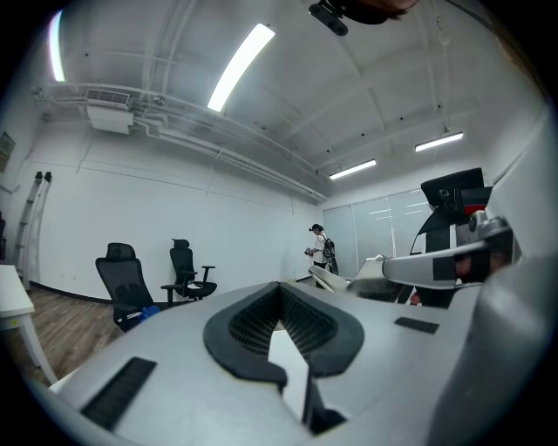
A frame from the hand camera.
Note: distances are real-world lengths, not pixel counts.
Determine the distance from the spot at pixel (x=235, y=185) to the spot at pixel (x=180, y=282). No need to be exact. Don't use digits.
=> two hundred fifteen centimetres
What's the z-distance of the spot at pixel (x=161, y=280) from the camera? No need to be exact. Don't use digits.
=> one hundred fifty-seven centimetres
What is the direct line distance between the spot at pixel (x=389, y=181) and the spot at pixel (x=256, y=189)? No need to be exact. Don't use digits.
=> three hundred eighty-four centimetres
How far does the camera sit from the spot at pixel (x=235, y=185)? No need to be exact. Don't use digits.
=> two hundred seventy-eight centimetres
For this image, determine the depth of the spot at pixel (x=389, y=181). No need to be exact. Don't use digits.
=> three hundred thirteen centimetres
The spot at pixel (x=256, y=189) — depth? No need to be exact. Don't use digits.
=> three hundred seventeen centimetres
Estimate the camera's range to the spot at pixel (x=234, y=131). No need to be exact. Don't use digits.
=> two hundred twenty-nine centimetres
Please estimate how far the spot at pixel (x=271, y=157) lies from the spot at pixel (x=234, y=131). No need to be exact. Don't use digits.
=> one hundred thirty-two centimetres
